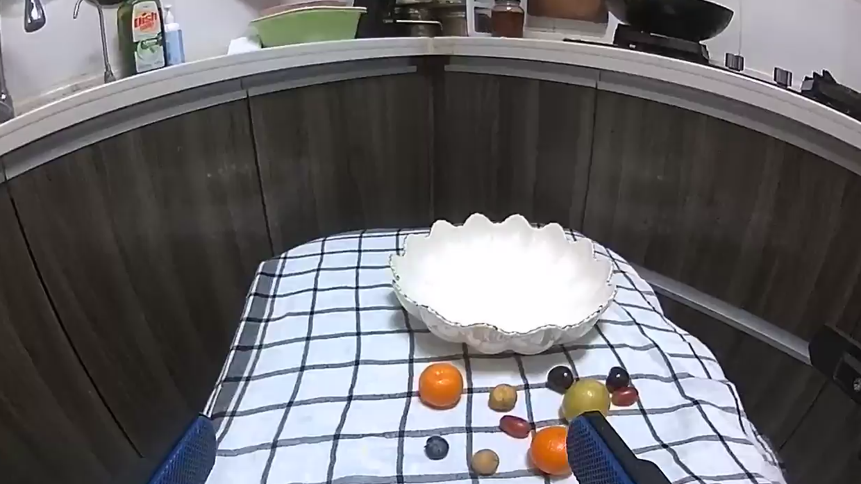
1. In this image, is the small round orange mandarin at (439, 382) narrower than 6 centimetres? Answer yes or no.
yes
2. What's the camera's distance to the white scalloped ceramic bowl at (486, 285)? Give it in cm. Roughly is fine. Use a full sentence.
Relative to the camera, the white scalloped ceramic bowl at (486, 285) sits at a depth of 58 centimetres.
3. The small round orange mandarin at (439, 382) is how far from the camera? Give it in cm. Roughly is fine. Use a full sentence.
The range from the camera to the small round orange mandarin at (439, 382) is 40 centimetres.
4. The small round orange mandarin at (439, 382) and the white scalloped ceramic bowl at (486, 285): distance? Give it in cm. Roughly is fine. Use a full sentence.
The direct distance between the small round orange mandarin at (439, 382) and the white scalloped ceramic bowl at (486, 285) works out to 22 centimetres.
